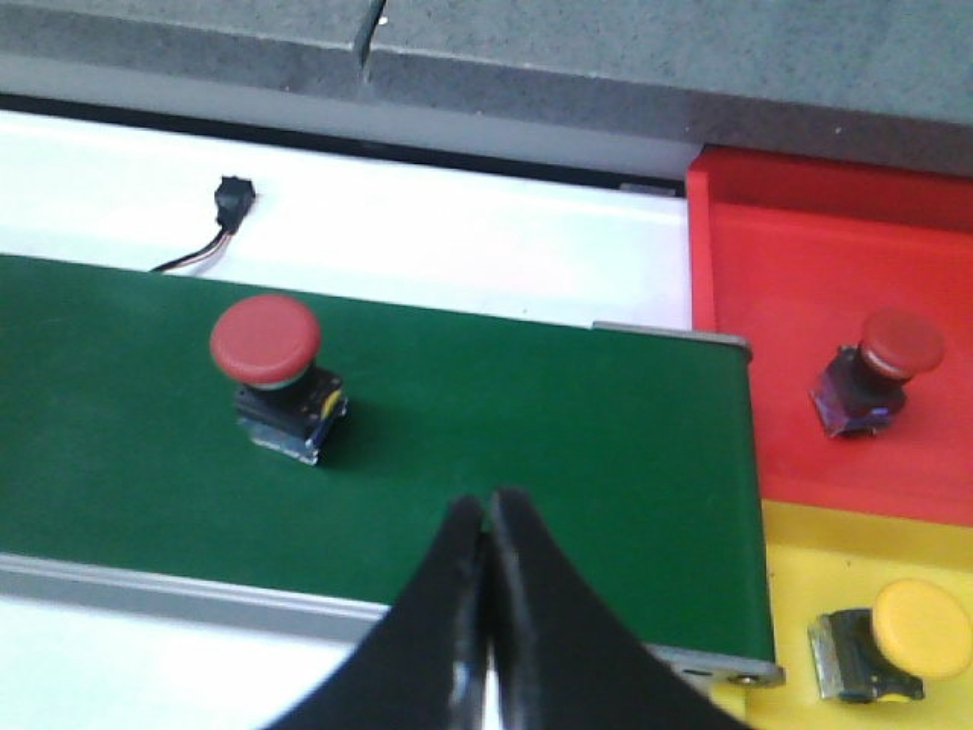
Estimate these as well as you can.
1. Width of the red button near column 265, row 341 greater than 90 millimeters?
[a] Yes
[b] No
b
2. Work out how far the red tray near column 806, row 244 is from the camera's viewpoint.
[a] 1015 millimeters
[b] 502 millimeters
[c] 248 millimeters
b
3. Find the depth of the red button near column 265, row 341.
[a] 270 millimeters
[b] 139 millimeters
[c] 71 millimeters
a
